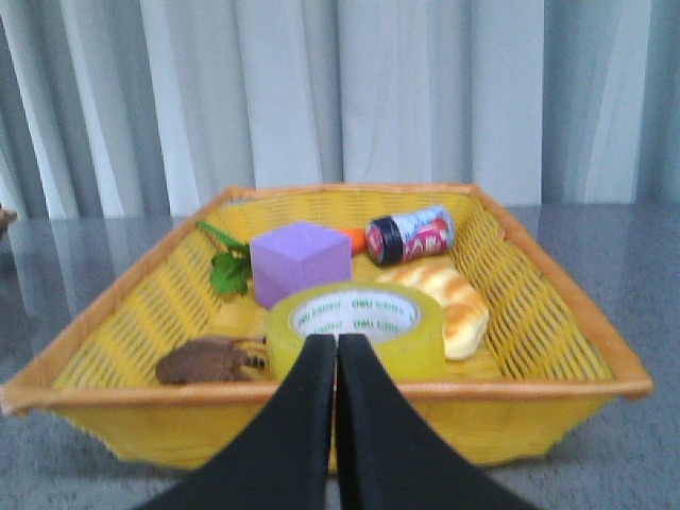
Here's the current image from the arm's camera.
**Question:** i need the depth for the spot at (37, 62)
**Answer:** The spot at (37, 62) sits about 71.0 centimeters away.

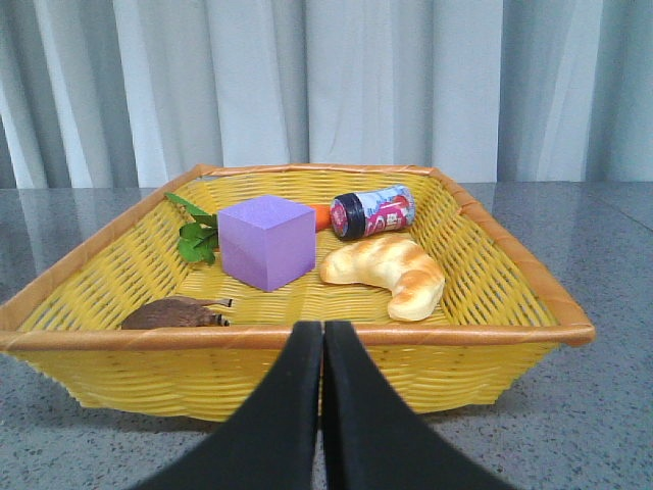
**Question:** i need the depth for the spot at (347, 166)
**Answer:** The spot at (347, 166) sits about 58.0 centimeters away.

